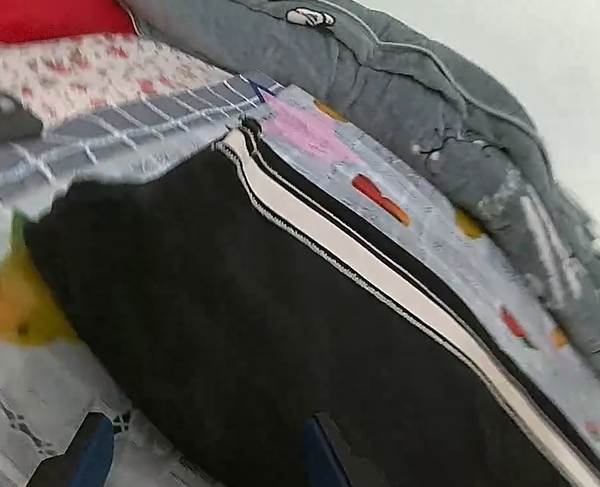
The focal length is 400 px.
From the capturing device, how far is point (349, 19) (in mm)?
534

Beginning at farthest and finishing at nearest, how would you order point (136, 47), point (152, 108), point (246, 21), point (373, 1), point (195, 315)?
point (373, 1)
point (246, 21)
point (136, 47)
point (152, 108)
point (195, 315)

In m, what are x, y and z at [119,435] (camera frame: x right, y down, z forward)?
(-0.058, 0.063, 0.111)

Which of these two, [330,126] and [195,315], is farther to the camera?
[330,126]

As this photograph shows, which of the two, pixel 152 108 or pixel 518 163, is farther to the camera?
pixel 518 163

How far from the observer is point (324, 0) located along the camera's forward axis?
52.9 cm

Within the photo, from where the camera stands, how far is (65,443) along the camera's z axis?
0.323 feet

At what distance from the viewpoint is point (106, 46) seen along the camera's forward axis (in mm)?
392

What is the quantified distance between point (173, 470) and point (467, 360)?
0.717 feet

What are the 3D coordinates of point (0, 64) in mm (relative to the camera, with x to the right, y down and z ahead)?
(-236, -171, 247)

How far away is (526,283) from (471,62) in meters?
0.36

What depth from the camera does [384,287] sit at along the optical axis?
256 mm

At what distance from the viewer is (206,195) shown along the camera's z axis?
212 millimetres

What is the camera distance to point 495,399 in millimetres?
251

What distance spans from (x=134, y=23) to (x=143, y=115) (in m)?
0.31

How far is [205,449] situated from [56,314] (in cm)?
7.5

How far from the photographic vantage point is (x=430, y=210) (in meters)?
0.51

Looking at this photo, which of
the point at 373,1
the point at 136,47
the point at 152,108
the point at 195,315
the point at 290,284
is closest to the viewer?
the point at 195,315

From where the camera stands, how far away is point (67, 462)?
6.8 cm

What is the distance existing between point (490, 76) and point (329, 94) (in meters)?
0.28

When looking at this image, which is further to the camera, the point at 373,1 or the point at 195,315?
the point at 373,1

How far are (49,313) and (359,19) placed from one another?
0.59m

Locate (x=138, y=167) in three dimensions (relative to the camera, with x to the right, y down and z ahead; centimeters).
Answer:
(-9.7, -5.0, 23.1)
